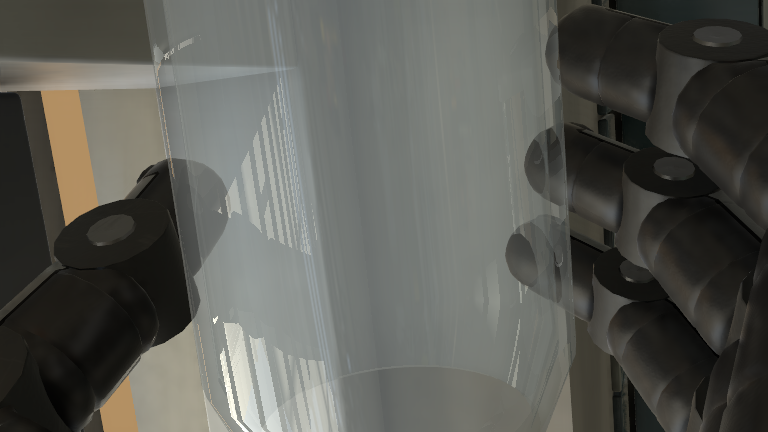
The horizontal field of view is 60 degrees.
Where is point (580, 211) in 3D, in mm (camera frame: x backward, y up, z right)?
(-123, 1, 36)

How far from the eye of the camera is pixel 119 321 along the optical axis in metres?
0.102

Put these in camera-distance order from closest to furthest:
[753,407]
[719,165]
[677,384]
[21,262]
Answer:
[753,407] < [719,165] < [677,384] < [21,262]

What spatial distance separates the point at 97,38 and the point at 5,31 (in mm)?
26

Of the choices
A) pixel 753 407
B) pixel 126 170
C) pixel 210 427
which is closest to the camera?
pixel 753 407

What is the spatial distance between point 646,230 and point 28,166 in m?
0.171

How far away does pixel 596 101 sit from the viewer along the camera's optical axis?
11.3 centimetres

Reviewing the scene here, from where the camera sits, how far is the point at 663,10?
50.8cm

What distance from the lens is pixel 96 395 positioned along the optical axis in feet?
0.328

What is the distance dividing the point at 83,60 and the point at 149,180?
59 mm

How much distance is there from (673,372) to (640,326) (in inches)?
0.43

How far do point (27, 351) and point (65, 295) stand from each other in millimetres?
11

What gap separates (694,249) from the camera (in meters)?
0.098

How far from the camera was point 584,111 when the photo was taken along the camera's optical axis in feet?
1.268

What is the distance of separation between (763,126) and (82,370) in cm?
9.7

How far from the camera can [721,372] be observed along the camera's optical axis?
0.083 meters

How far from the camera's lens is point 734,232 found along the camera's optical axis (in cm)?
9.6

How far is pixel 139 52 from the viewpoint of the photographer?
18.2cm

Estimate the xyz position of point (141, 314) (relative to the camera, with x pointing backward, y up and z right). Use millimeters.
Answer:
(-106, -16, -39)

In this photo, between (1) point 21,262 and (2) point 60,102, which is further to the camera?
(2) point 60,102

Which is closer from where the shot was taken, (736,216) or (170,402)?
(736,216)

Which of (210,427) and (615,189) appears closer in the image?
(615,189)

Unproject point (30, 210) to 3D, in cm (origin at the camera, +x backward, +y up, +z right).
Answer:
(-19.5, 0.2, -10.4)
